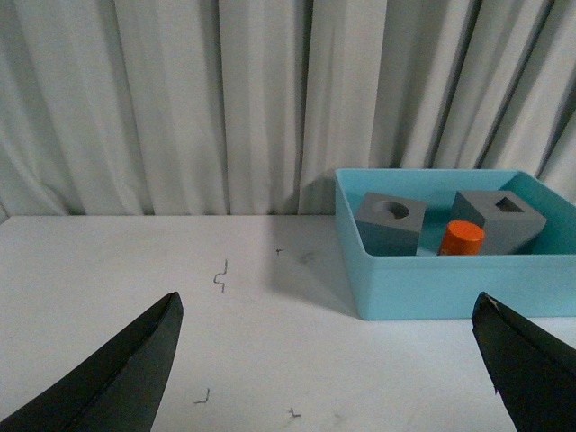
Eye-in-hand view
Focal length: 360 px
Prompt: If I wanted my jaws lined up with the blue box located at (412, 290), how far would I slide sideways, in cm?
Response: 13.2 centimetres right, roughly.

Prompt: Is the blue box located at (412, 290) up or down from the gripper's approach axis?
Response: Move the gripper down.

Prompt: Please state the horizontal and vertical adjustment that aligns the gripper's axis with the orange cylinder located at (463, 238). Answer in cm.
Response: It's 21.2 centimetres right and 17.5 centimetres down.

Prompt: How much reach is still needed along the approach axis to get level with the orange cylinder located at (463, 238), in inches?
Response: 11.9 inches more.

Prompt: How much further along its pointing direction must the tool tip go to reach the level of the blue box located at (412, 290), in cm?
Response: Roughly 23.2 centimetres ahead of the tips.

